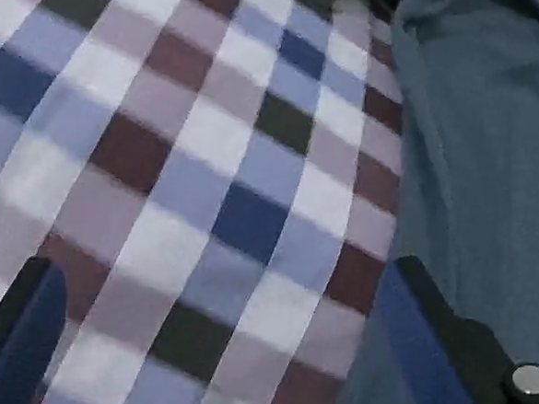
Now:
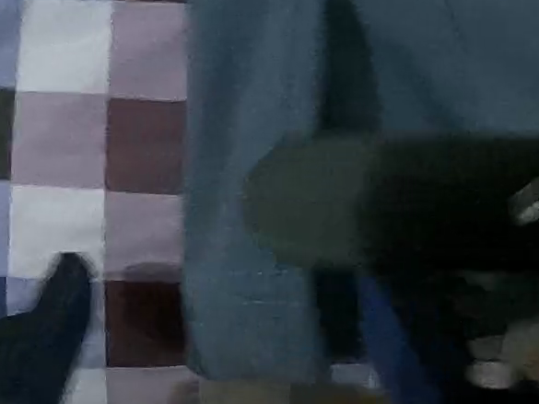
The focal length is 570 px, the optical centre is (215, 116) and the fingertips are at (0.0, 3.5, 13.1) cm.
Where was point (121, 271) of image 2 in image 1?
out of view
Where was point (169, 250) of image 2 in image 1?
out of view
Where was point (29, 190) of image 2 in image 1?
[217, 394]
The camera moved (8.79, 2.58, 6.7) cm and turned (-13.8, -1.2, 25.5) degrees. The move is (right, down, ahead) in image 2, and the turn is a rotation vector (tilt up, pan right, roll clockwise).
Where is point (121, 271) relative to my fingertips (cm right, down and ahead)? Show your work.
Same point in image 1: out of view, so can't triangulate
Depth ≈ 14.1 cm
Right of the camera ≈ -2.4 cm
Down from the camera ≈ 4.0 cm
Offset = (right, down, depth) - fingertips = (-2.4, 4.0, 14.1) - (0.0, 3.5, 13.1) = (-2.4, 0.5, 1.0) cm
Would the fingertips close on that exact spot? maybe
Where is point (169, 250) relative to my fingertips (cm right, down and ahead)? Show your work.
Same point in image 1: out of view, so can't triangulate
Depth ≈ 14.4 cm
Right of the camera = (x - centre x) × depth / focal length = (169 - 215) × 14.4 / 570 = -1.2 cm
Down from the camera = (y - centre y) × depth / focal length = (250 - 116) × 14.4 / 570 = 3.4 cm
Offset = (right, down, depth) - fingertips = (-1.2, 3.4, 14.4) - (0.0, 3.5, 13.1) = (-1.2, -0.1, 1.3) cm
Would the fingertips close on that exact spot? maybe
